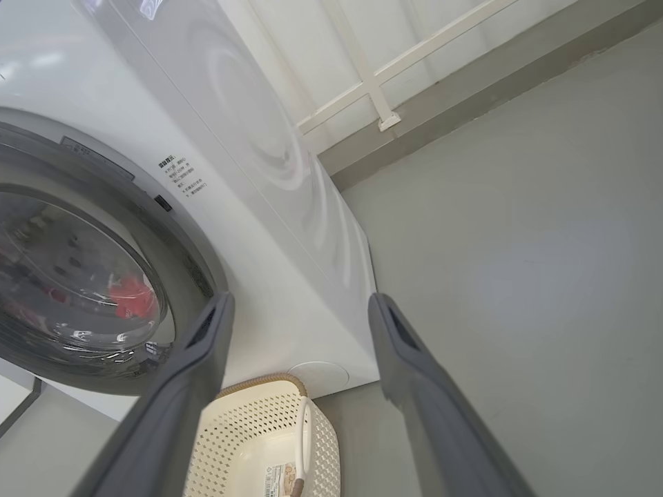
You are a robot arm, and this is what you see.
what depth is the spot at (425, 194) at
About 98.7 cm.
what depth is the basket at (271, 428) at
About 63.1 cm.
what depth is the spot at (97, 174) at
About 30.2 cm.
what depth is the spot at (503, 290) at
About 63.8 cm.
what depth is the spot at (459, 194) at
About 90.9 cm.
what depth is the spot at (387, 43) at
About 118.2 cm.
